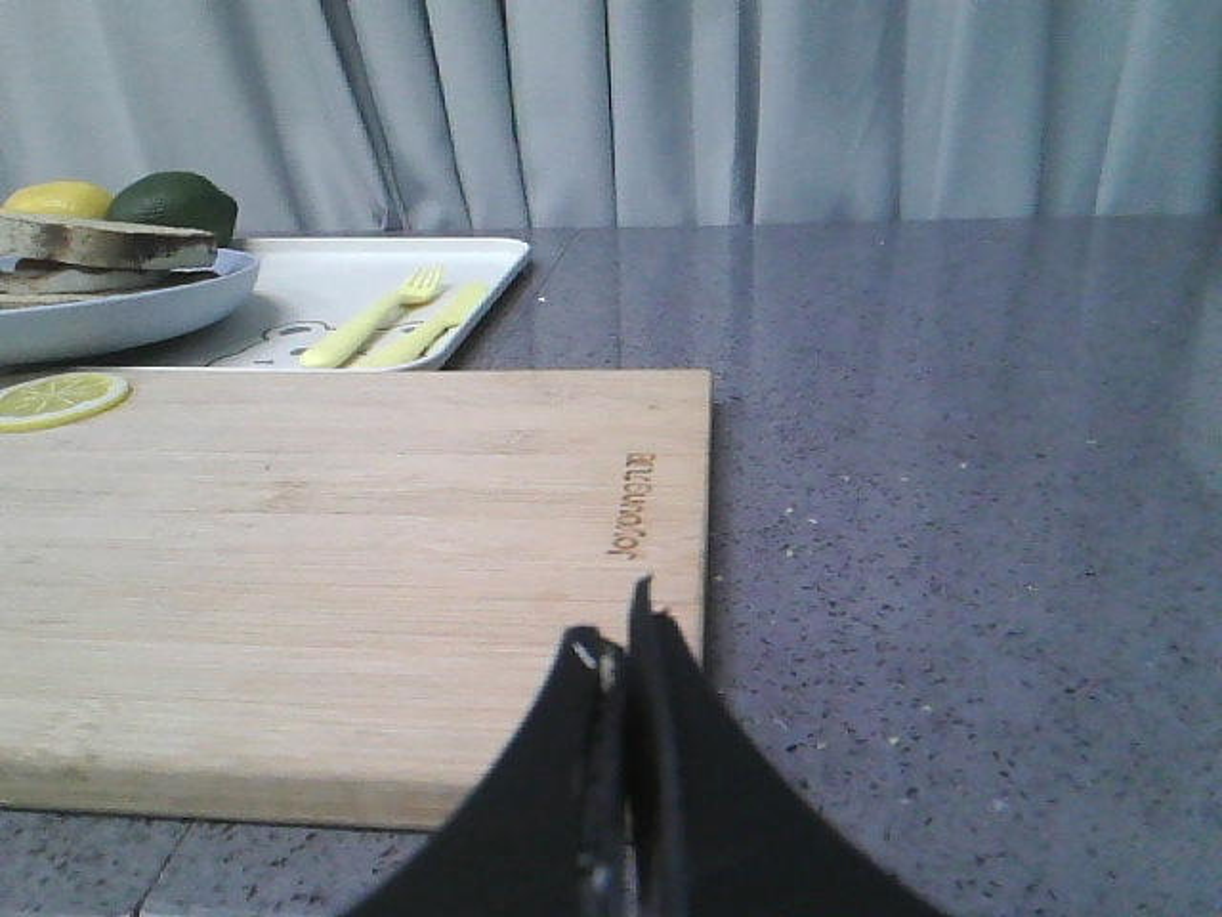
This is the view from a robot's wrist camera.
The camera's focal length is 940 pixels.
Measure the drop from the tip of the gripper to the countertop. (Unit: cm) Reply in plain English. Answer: To bring its tips level with the countertop, the hand must descend 8.5 centimetres.
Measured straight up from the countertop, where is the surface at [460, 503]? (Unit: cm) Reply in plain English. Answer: Measured up from the countertop, the surface at [460, 503] is at 1.6 centimetres.
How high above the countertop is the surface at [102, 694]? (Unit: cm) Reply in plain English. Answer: Relative to the countertop, the height of the surface at [102, 694] is 1.5 centimetres.
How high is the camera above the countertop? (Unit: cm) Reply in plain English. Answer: The lens's height over the countertop is 16.3 centimetres.
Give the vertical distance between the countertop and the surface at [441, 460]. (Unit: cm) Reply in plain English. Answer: Measured up from the countertop, the surface at [441, 460] is at 1.6 centimetres.
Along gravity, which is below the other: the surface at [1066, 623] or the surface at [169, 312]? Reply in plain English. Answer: Of the surface at [1066, 623] and the surface at [169, 312], the surface at [1066, 623] is lower.
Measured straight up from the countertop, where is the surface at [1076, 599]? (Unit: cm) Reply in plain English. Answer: Measured up from the countertop, the surface at [1076, 599] is at 0.0 centimetres.
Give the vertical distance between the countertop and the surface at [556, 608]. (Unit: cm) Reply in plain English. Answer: Relative to the countertop, the height of the surface at [556, 608] is 1.6 centimetres.
